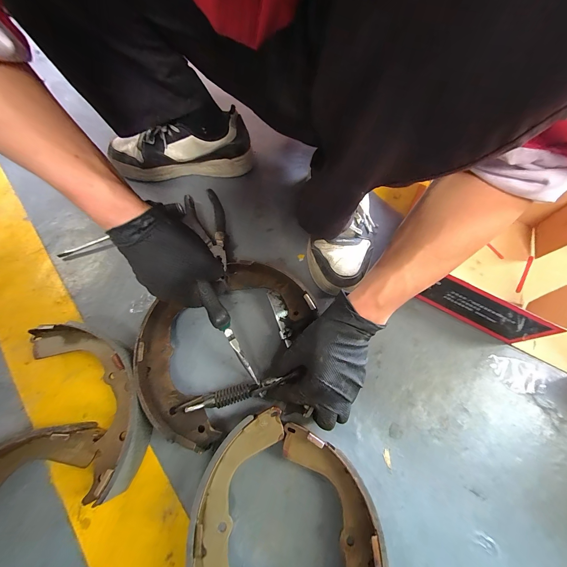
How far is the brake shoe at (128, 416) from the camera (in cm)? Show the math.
Edges: (68, 322), (124, 491)
Real span parallel to the image plane ≈ 23.2 cm
Span in pixels = √((124 − 68)² + (491 − 322)²) = 178 px
Focal length ≈ 260 px
Depth = focal length × real span / span in pixels = 260 × 23.2 / 178 = 33.9 cm
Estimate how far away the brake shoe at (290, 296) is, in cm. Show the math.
Edges: (230, 263), (312, 322)
Real span parallel to the image plane ≈ 15.6 cm
Span in pixels = √((312 − 230)² + (322 − 263)²) = 101 px
Depth = focal length × real span / span in pixels = 260 × 15.6 / 101 = 40.2 cm
